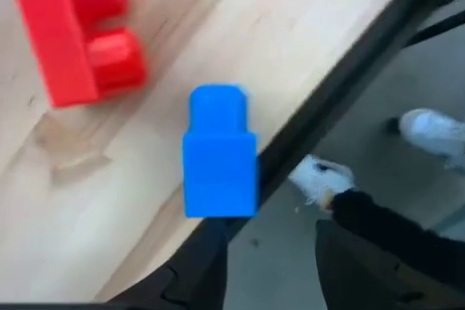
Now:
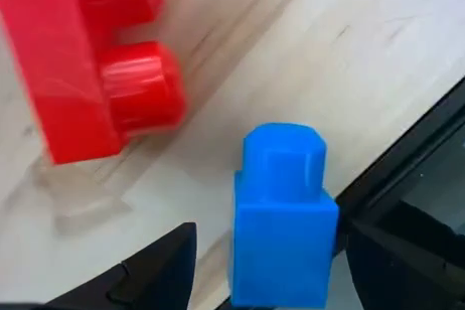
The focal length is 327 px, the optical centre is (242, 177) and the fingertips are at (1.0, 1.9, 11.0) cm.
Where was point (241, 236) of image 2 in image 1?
[189, 162]
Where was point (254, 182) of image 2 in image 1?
[198, 122]
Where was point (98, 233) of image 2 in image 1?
[85, 182]
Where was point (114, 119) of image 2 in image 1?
[95, 79]
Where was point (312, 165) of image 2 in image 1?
[237, 107]
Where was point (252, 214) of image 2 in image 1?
[196, 145]
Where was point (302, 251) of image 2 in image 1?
[231, 169]
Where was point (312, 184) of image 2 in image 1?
[237, 121]
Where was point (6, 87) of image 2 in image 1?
[16, 67]
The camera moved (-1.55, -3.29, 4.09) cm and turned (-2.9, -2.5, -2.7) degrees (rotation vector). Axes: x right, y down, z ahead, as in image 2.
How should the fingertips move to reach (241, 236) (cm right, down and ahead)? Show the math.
Same point in image 1: (189, 162)
Lens distortion: small
Without the rotation = (189, 162) rotated by (2.9, 2.5, 2.7) degrees = (205, 143)
Parallax in y = 143 − 236 = -93 px
Pixels from centre = 143 − 177 = -34 px
Depth = (focal length × move down − pixels from centre × move ahead) ÷ parallax = (327 × (-3.29) − (-34) × 4.09) ÷ (-93) = (-1075.83 − (-139.06)) ÷ (-93) = -936.77 ÷ (-93) = 10.1 cm
Right of the camera = (x − centre x) × depth ÷ focal length = (241 − 242) × 10.1 ÷ 327 = 0.0 cm
Down from the camera = (y − centre y) × depth ÷ focal length = (236 − 177) × 10.1 ÷ 327 = 1.8 cm
Offset = (right, down, depth) − fingertips = (0.0, 1.8, 10.1) − (1.0, 1.9, 11.0) = (-1.0, -0.1, -0.9) cm
Would closing now pinch that exact spot? yes
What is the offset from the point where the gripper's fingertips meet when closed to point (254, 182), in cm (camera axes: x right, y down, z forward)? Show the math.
Same point in image 1: (198, 122)
Lens distortion: small
Without the rotation = (198, 122) rotated by (2.9, 2.5, 2.7) degrees = (215, 103)
Parallax in y = 103 − 182 = -79 px
Pixels from centre = 103 − 177 = -74 px
Depth = (focal length × move down − pixels from centre × move ahead) ÷ parallax = (327 × (-3.29) − (-74) × 4.09) ÷ (-79) = (-1075.83 − (-302.66)) ÷ (-79) = -773.17 ÷ (-79) = 9.8 cm
Right of the camera = (x − centre x) × depth ÷ focal length = (254 − 242) × 9.8 ÷ 327 = 0.4 cm
Down from the camera = (y − centre y) × depth ÷ focal length = (182 − 177) × 9.8 ÷ 327 = 0.1 cm
Offset = (right, down, depth) − fingertips = (0.4, 0.1, 9.8) − (1.0, 1.9, 11.0) = (-0.6, -1.8, -1.2) cm
Would closing now pinch that exact spot? no
